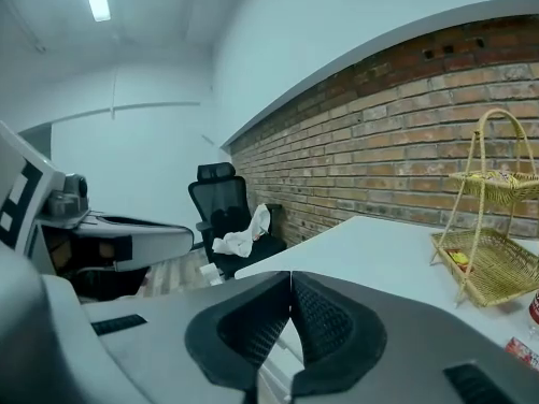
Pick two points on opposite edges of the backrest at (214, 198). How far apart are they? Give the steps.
True size ~ 45.6 cm
Opposite edges: (193, 201), (245, 194)
Apparent size = sqrt((245 - 193)**2 + (201 - 194)**2) = 52 px
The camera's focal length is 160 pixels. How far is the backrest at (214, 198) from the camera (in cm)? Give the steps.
Depth = focal length * true size / apparent size = 160 * 45.6 / 52 = 140.3 cm
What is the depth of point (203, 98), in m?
2.010
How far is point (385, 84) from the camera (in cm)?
51.9
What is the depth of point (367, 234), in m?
0.542
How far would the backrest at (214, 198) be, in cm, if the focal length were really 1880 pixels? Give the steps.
Depth = focal length * true size / apparent size = 1880 * 45.6 / 52 = 1648.6 cm
